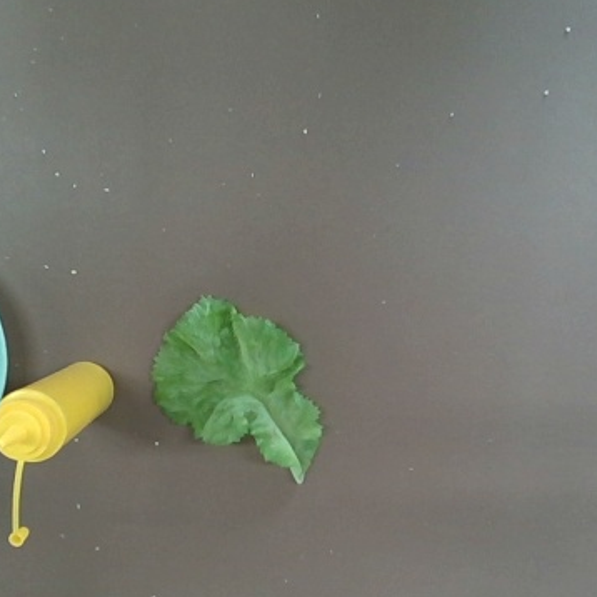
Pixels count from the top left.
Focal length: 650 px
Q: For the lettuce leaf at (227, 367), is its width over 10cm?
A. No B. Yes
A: B
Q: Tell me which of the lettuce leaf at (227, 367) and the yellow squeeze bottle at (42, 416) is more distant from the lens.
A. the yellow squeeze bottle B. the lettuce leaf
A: B
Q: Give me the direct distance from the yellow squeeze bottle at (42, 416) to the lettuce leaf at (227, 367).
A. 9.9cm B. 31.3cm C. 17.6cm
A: C
